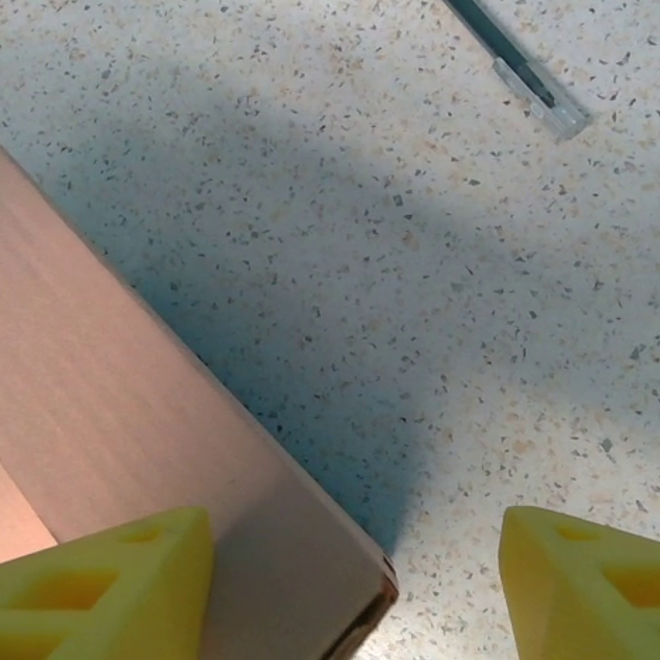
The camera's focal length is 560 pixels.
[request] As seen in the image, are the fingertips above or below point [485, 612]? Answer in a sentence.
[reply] In the image, the fingertips are above point [485, 612].
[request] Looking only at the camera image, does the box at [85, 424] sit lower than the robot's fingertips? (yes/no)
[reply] No.
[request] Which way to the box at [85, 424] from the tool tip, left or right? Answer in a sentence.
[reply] The box at [85, 424] is positioned to the gripper's left.
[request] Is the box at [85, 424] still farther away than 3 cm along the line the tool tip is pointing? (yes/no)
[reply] No
